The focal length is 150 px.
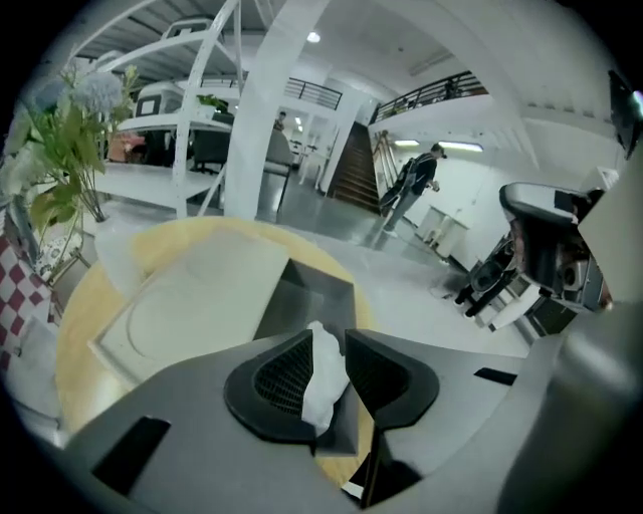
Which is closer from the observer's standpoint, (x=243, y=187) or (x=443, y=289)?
(x=243, y=187)

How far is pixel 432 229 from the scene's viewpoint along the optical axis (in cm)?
272.5

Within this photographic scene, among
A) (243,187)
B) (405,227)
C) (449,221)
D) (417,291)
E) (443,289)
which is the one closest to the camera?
(243,187)

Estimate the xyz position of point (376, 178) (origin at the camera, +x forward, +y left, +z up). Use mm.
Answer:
(3696, -1371, 2077)

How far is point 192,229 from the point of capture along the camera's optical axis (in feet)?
1.10

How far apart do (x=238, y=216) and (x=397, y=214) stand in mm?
2360

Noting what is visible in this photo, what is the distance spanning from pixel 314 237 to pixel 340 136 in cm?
242.7

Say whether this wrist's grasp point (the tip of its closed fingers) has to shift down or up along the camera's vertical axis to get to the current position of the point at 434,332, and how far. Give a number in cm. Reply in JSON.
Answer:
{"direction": "down", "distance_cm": 75.3}

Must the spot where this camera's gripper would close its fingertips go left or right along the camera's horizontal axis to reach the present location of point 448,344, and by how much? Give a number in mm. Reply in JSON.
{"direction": "right", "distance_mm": 1278}

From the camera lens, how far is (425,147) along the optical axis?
3234mm

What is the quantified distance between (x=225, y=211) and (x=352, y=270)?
1344mm

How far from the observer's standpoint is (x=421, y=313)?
57.68 inches

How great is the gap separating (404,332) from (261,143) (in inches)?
76.25

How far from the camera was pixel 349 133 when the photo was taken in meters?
2.26

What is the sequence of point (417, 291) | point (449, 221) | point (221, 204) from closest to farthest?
point (221, 204), point (417, 291), point (449, 221)

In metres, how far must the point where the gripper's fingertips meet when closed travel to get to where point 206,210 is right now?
1.60

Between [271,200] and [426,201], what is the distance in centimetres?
370.1

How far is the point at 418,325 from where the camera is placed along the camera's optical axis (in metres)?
1.30

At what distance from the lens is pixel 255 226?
432 mm

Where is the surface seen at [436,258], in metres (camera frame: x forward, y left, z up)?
(2.333, -1.968, -0.052)

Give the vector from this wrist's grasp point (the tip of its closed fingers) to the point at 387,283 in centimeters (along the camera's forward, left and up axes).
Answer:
(159.7, -72.9, -27.9)

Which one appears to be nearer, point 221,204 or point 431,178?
point 221,204

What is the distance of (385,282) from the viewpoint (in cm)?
170.0

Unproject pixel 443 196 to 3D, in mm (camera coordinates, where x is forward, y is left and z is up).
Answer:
(2896, -2777, 1395)

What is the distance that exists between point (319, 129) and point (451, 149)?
14.640 ft

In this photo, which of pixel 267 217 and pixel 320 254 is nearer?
pixel 320 254

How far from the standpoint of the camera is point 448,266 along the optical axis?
86.93 inches
